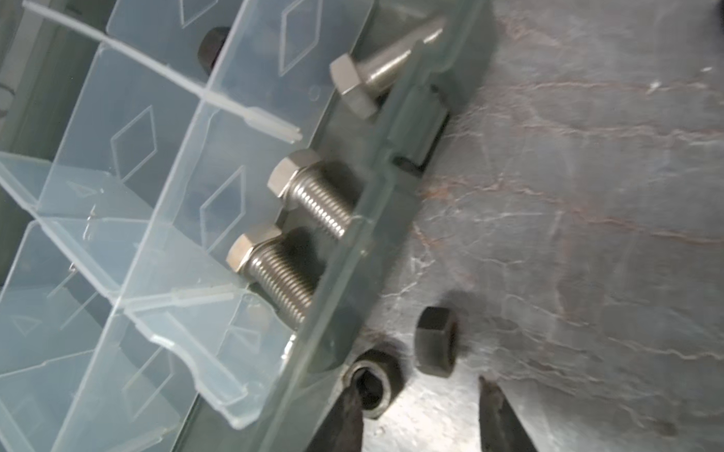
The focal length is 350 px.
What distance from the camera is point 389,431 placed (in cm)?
14.7

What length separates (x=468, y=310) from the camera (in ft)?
0.44

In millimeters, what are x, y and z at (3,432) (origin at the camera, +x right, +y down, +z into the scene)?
(-134, 73, 163)

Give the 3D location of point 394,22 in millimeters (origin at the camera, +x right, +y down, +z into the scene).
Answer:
(16, -85, 152)

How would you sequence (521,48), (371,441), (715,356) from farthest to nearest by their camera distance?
1. (371,441)
2. (521,48)
3. (715,356)

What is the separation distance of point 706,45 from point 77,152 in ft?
0.79

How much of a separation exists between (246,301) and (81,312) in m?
0.11

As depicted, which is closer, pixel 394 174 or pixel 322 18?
pixel 394 174

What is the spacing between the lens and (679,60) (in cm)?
10.2

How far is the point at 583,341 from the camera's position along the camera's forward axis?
0.11 meters

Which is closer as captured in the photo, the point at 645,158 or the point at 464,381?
the point at 645,158

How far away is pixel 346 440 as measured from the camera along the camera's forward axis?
8.2cm

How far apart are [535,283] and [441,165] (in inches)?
2.24

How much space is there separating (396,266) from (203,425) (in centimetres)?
12.7

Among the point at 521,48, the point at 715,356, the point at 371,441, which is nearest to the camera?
the point at 715,356

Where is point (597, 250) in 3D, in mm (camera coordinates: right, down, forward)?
(84, 8, 113)

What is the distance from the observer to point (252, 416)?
115mm

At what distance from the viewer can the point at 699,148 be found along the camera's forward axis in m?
0.10

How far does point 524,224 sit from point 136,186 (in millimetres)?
180

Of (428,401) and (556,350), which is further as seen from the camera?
(428,401)

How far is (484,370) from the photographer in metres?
0.13

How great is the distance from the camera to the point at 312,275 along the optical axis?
6.48 inches

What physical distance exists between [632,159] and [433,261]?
0.265 ft
